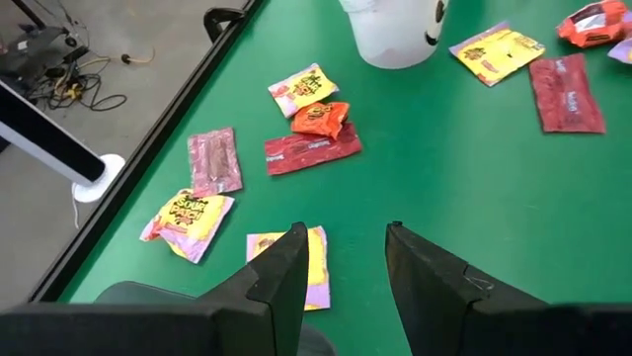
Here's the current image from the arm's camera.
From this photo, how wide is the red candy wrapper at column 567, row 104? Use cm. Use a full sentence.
The width across the red candy wrapper at column 567, row 104 works out to 5.4 centimetres.
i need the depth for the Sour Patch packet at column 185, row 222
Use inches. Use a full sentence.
Along the camera's viewing axis, the Sour Patch packet at column 185, row 222 is 13.8 inches out.
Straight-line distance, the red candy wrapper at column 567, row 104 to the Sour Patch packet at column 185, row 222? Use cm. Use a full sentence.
distance from the red candy wrapper at column 567, row 104 to the Sour Patch packet at column 185, row 222 is roughly 43.0 centimetres
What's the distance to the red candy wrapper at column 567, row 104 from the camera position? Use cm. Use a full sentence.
The camera sees the red candy wrapper at column 567, row 104 at a depth of 33.6 centimetres.
